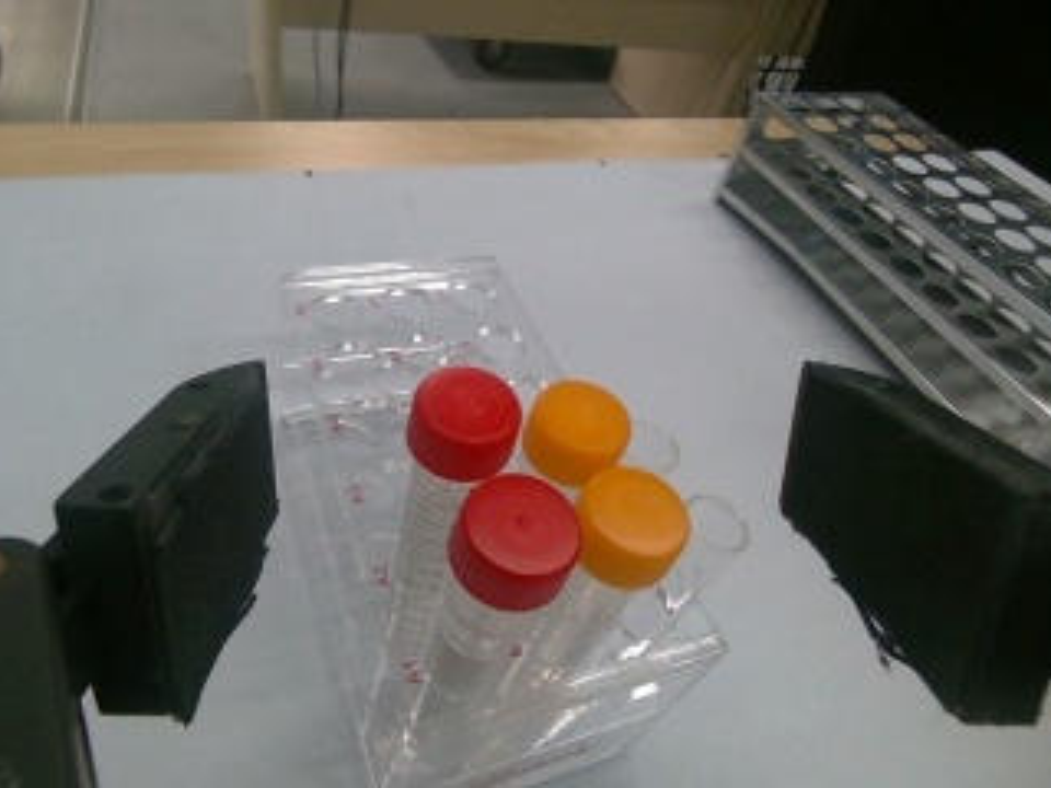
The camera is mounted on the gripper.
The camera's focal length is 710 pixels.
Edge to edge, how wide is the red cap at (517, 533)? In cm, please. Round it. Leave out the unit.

2

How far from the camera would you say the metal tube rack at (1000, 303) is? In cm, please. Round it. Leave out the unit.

33

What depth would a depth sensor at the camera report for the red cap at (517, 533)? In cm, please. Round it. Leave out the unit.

12

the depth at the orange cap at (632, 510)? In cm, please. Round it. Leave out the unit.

13

